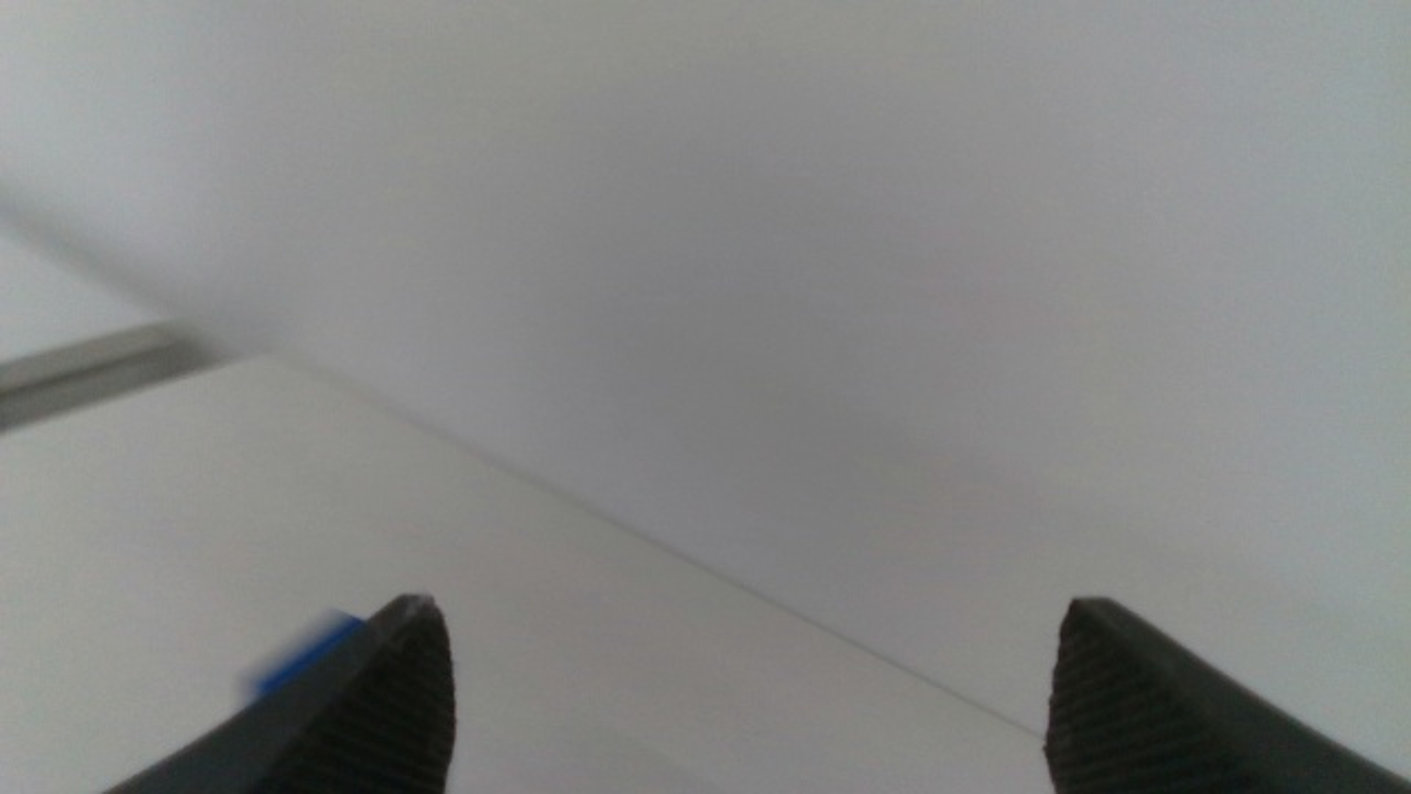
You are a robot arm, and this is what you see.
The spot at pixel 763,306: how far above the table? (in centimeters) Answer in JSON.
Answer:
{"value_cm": 19}
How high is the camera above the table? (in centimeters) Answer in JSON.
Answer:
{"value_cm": 43}
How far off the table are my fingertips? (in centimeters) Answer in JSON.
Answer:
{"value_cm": 35}
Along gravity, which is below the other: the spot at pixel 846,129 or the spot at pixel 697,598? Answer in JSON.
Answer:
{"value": "spot at pixel 697,598"}
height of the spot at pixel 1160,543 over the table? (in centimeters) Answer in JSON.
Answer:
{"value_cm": 14}
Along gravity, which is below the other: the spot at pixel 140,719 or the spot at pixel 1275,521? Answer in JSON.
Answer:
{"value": "spot at pixel 140,719"}
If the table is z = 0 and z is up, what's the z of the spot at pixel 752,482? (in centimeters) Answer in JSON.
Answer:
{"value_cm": 7}
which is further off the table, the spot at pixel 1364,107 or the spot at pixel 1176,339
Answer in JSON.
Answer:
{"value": "spot at pixel 1364,107"}
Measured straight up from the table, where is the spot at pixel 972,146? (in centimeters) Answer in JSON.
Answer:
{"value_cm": 32}
